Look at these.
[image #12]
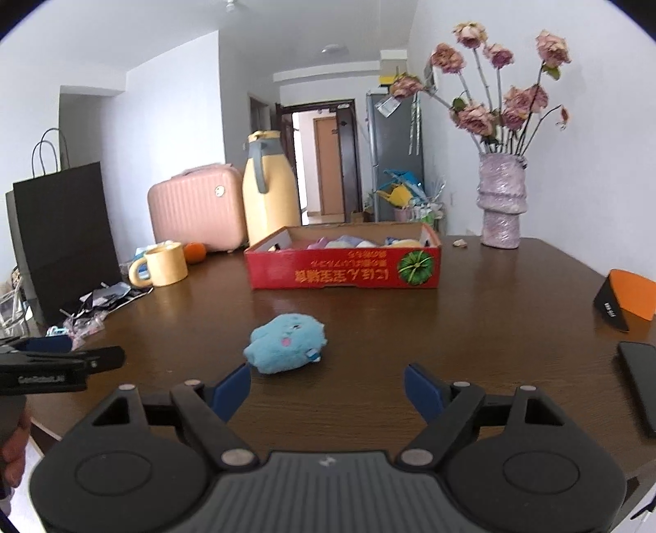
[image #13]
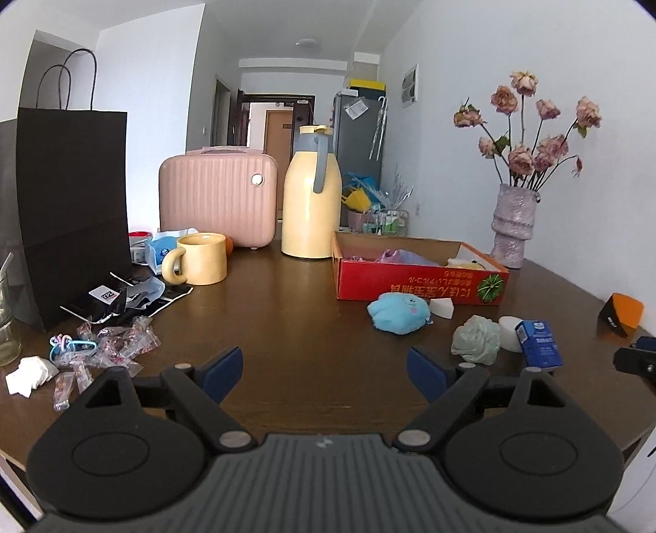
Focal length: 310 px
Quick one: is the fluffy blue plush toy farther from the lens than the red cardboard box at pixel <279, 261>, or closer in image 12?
Closer

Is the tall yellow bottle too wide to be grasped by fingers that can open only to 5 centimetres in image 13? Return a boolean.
True

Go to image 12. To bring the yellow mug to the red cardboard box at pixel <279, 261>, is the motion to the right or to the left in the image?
Right

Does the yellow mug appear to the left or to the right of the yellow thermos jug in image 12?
Left

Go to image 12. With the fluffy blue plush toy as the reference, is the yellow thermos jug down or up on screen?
Up

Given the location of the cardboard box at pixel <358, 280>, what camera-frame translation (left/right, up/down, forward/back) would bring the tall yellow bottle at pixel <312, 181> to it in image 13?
8 centimetres to the right, 21 centimetres down and 15 centimetres back

